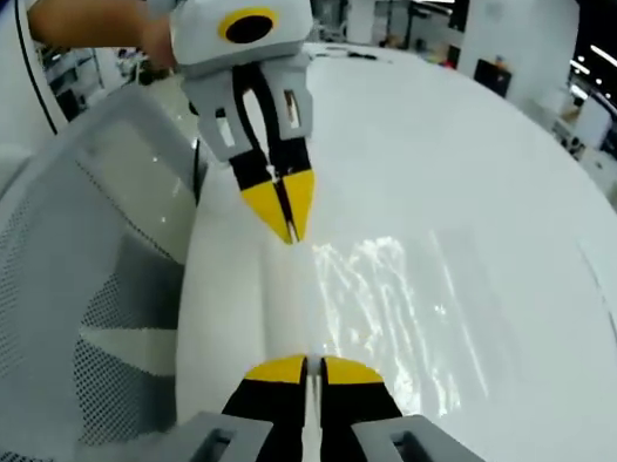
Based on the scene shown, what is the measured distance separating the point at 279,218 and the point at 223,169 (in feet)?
0.597

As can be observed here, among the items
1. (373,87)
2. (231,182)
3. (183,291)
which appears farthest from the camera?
(373,87)

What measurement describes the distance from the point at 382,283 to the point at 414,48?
497.5 cm

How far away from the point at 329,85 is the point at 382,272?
532 millimetres

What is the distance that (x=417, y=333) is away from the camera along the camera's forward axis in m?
0.173

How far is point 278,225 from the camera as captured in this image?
165mm

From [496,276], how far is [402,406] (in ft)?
0.552

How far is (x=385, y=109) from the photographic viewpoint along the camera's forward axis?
0.454 meters

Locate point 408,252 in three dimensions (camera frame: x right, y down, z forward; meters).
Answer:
(0.096, 0.021, 0.224)

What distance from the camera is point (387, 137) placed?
1.213 ft

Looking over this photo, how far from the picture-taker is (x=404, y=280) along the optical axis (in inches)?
8.07

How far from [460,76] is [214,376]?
1527 mm

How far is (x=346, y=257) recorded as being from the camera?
0.724 feet

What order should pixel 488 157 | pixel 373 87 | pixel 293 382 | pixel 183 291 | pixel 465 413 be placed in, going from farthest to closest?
pixel 373 87 → pixel 488 157 → pixel 183 291 → pixel 465 413 → pixel 293 382

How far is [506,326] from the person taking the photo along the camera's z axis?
16.8cm

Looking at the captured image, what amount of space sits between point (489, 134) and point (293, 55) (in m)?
0.558

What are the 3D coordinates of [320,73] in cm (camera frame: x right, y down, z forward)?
(3.6, -47.4, 63.6)

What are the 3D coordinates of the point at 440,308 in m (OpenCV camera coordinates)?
(0.115, 0.068, 0.186)

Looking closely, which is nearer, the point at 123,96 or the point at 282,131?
the point at 282,131

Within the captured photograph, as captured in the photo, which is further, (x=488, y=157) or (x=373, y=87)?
(x=373, y=87)

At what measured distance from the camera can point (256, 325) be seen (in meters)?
0.178

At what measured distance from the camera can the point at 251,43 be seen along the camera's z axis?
0.102 meters
